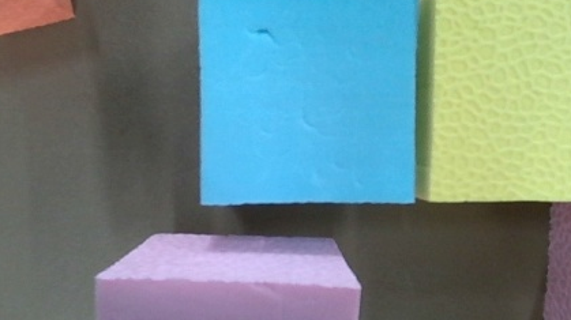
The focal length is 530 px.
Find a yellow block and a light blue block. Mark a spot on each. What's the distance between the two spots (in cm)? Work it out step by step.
Yellow block: pixel (537, 64), depth ≈ 13.7 cm
Light blue block: pixel (307, 63), depth ≈ 13.9 cm
Difference in the image plane ≈ 6.0 cm
Depth difference = 13.9 − 13.7 = 0.2 cm
Total distance = √(difference in the image plane² + depth difference²) = √(6.0² + 0.2²) = 6.0 cm
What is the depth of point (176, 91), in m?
0.198
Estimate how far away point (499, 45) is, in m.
0.136
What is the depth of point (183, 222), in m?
0.204
